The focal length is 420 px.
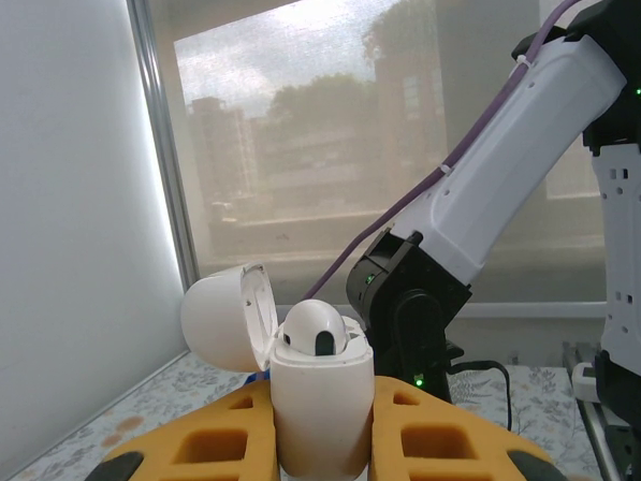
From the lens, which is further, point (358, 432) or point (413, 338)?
point (413, 338)

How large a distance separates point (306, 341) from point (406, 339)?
21.5 cm

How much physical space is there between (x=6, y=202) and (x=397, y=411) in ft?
2.404

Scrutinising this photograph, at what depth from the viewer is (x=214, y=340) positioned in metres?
0.085

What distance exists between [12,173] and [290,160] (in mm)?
468

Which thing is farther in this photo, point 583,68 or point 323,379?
point 583,68

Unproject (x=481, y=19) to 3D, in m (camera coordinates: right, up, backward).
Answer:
(0.262, 0.359, -0.690)

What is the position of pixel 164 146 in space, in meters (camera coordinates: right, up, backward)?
(-0.327, 0.197, -0.884)

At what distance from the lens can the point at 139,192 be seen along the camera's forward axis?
0.855m

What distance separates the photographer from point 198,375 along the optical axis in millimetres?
786

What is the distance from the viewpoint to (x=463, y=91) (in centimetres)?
72.2

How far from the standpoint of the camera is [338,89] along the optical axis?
0.792 metres

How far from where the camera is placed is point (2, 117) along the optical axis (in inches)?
24.55

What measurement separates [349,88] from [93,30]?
0.487 m

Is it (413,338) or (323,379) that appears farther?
(413,338)

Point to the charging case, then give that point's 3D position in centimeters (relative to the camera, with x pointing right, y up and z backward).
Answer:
(319, 418), at (0.0, -3.1, -7.4)

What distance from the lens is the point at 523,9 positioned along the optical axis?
0.668 m

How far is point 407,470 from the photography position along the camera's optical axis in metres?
0.058
